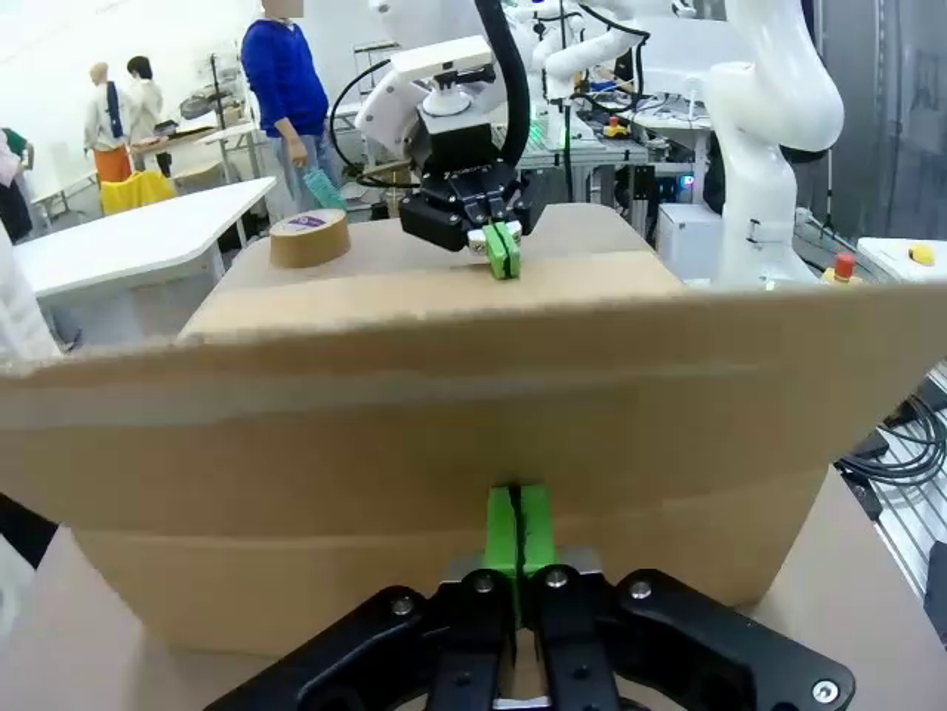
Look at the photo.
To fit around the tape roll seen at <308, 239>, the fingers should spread 11.1 cm.
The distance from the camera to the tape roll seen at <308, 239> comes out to 69.3 cm.
